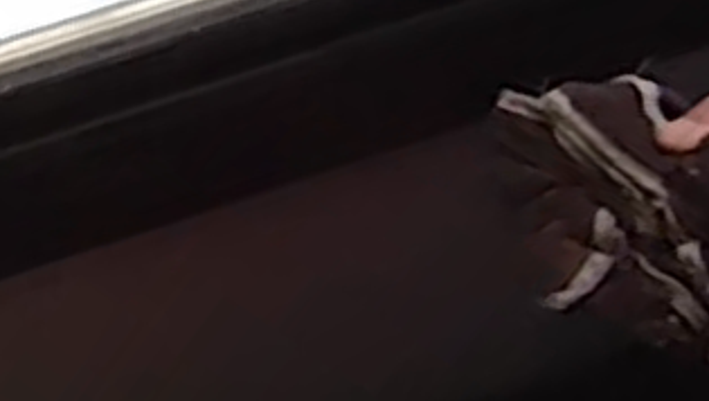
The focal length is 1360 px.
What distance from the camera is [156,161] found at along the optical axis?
67.6cm

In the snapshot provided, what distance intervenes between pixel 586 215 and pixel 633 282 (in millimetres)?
33

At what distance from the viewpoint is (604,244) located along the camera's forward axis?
572 millimetres

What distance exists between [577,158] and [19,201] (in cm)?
26.8

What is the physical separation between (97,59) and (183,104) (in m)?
0.06

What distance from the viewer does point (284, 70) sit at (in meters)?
0.67

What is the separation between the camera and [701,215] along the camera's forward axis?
55.5cm

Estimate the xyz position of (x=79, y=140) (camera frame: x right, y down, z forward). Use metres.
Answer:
(-0.132, -0.029, 0.644)

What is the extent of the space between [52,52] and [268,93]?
115mm

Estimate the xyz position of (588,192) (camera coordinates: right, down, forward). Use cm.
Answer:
(9.4, -0.3, 56.8)

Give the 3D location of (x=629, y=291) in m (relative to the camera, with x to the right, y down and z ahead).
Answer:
(0.110, 0.037, 0.572)

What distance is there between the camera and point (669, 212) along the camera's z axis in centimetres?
56.0

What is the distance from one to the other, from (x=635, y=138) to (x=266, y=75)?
18.9 cm

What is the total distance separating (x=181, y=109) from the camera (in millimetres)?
660

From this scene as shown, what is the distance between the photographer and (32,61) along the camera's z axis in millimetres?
606

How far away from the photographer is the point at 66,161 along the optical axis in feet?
2.12

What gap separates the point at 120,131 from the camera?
651 mm
